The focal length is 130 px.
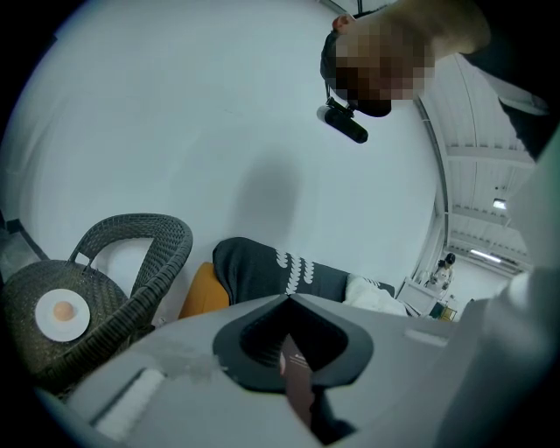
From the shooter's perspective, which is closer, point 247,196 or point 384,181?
point 247,196

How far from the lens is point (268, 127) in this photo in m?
0.37

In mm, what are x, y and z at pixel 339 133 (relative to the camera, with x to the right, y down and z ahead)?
(229, -411, 478)

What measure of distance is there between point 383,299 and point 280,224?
700mm

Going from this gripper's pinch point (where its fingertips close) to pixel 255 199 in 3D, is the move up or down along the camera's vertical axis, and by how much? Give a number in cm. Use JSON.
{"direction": "up", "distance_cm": 14.6}

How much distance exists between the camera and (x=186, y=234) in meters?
0.20

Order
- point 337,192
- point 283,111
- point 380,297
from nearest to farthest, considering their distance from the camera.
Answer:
point 283,111 < point 337,192 < point 380,297

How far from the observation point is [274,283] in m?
0.41

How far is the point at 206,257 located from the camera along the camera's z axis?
0.38 meters

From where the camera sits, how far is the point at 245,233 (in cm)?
42.0

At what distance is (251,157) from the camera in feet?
1.24

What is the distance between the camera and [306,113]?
1.344ft

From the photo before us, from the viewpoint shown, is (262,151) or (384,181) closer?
(262,151)

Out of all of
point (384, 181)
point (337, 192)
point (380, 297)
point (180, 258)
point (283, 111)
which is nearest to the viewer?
point (180, 258)

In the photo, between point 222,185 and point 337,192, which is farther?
point 337,192

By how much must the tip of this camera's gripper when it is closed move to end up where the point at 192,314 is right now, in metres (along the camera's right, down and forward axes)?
(-0.186, 0.112, 0.085)

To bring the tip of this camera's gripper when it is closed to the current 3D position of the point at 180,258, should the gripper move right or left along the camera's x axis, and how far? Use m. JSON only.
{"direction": "left", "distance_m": 0.135}

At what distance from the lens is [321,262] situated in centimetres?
56.7

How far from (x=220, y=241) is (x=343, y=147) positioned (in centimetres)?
61.5

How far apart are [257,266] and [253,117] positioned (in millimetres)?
479

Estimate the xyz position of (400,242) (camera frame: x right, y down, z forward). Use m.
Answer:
(0.962, 0.124, 0.910)

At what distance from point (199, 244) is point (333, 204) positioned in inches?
20.60

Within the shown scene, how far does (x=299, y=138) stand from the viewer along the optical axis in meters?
0.42

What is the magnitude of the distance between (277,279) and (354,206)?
1.566 feet

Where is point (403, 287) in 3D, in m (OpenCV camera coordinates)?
(1.415, 0.715, 1.197)

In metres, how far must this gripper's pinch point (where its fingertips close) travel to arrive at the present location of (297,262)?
0.37

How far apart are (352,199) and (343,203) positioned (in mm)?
60
